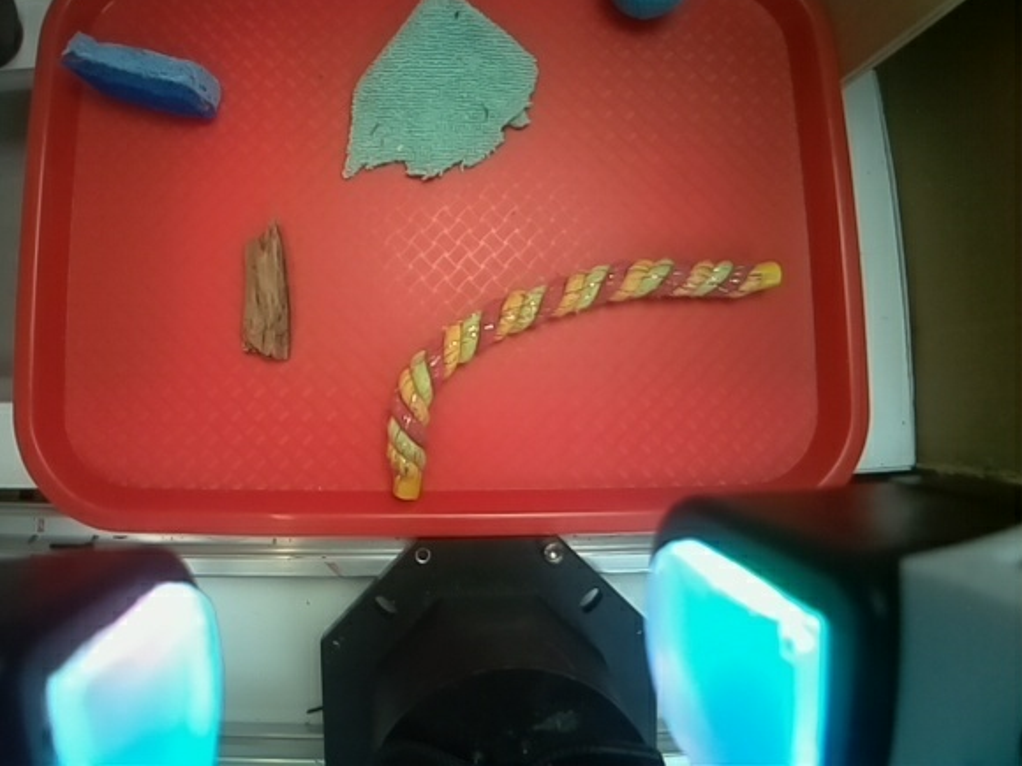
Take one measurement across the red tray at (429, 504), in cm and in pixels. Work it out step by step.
Actual size ~ 41.5 cm
Edge pixels: (23, 232), (853, 232)
Apparent size = 853 - 23 = 830 px
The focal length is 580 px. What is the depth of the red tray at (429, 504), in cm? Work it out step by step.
Depth = focal length * actual size / apparent size = 580 * 41.5 / 830 = 29.0 cm
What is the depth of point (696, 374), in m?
0.284
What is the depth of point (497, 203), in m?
0.289
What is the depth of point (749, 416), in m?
0.282
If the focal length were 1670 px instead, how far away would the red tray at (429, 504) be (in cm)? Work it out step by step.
Depth = focal length * actual size / apparent size = 1670 * 41.5 / 830 = 83.5 cm
